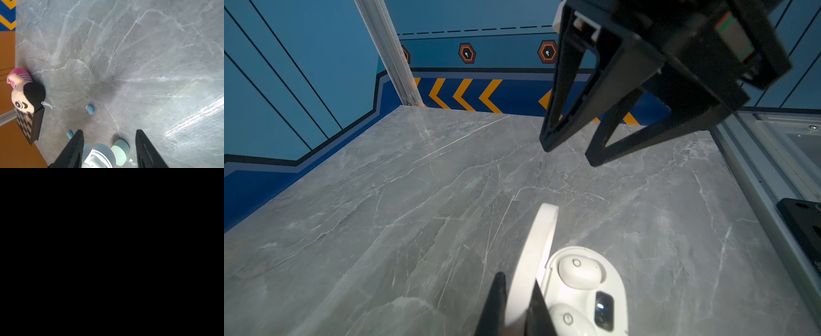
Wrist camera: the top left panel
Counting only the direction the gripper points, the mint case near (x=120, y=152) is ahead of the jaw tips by 9.1 centimetres.
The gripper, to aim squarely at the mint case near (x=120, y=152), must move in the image down.
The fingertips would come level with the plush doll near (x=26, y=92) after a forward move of 25.1 centimetres.
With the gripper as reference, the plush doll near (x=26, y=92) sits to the left.
